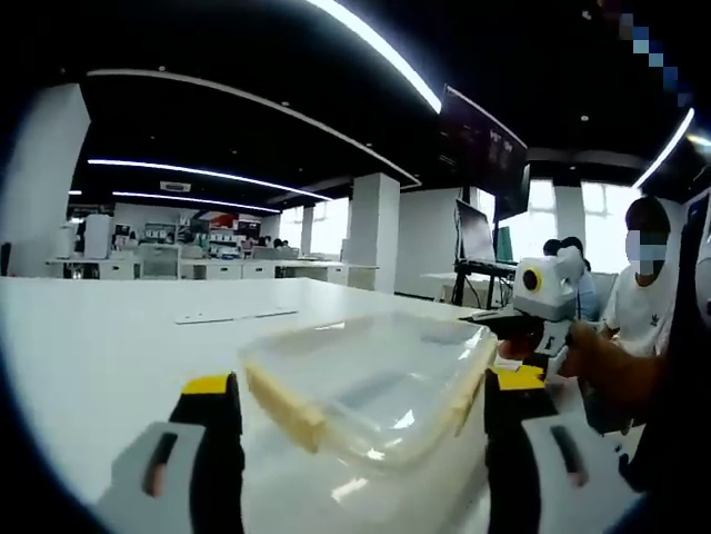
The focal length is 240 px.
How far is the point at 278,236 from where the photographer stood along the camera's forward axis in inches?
241.47

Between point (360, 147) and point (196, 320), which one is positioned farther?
point (360, 147)

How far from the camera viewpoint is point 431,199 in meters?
5.093

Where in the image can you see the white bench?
(100, 356)

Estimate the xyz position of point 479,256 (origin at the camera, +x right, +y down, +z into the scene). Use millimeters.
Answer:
(481, -40, 871)

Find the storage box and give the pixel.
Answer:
[372,391]

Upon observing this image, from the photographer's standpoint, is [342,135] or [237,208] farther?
[237,208]

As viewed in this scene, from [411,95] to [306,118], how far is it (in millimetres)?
1442

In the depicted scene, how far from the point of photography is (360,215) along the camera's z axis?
4.723 m

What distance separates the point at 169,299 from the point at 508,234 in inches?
71.17

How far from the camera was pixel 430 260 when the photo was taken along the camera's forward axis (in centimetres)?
500.5

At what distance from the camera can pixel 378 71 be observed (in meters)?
1.964

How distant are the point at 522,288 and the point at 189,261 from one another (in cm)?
256.2

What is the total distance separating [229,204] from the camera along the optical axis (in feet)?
18.084

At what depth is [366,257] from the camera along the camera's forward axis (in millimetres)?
4595

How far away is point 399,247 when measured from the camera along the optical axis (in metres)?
5.430

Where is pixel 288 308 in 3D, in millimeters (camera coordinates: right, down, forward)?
(-187, 108, 572)

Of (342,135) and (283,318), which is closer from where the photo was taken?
(283,318)
